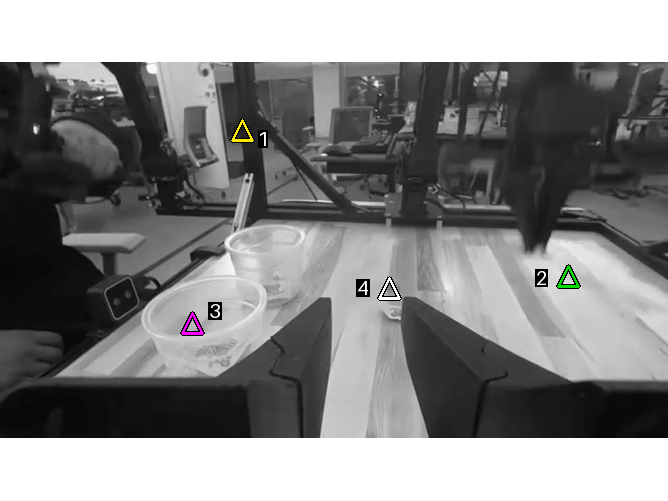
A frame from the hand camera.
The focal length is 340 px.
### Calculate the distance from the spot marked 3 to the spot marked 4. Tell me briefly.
Approximately 10.6 in.

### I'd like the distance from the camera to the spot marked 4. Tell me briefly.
It's roughly 19.3 in from the lens.

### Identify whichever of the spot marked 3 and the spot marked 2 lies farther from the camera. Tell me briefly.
Probably the spot marked 2.

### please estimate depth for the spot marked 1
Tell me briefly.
It's about 28.6 in away.

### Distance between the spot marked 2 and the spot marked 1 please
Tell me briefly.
The distance is about 26.1 in.

